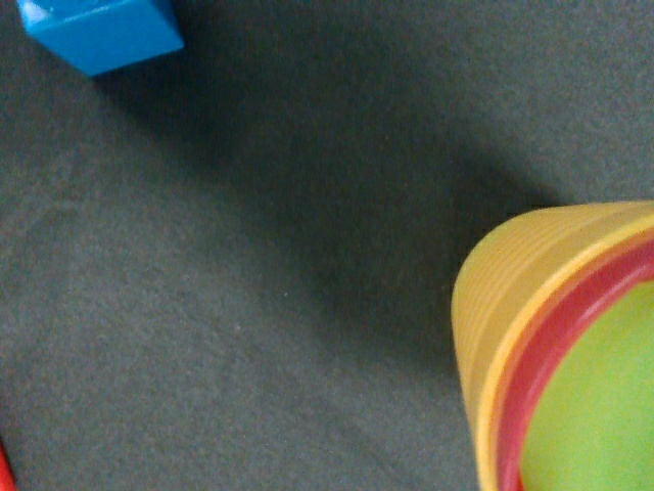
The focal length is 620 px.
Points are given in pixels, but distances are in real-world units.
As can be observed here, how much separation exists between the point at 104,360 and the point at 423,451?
0.100 m

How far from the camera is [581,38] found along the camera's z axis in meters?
0.185

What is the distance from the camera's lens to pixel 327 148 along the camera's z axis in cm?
18.7

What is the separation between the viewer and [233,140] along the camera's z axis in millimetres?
188

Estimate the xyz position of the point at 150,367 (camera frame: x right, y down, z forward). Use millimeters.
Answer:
(-54, 37, 189)

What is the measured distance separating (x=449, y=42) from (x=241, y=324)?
10.5 centimetres

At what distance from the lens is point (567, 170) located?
0.609ft

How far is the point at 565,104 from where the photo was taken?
185 mm

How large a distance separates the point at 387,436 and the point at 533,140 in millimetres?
98

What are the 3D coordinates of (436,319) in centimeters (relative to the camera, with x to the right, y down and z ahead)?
(3.3, 2.2, 18.7)

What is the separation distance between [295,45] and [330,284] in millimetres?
73

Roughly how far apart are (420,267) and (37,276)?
0.381 feet

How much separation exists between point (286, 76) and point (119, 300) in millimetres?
85

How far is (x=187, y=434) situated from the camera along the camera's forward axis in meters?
0.189

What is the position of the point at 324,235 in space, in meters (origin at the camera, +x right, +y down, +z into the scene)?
(-0.001, -0.003, 0.188)

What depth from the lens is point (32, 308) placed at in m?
0.190

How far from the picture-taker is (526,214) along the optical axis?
7.04 inches

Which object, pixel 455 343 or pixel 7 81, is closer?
pixel 455 343

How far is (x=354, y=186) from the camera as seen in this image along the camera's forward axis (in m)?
0.187
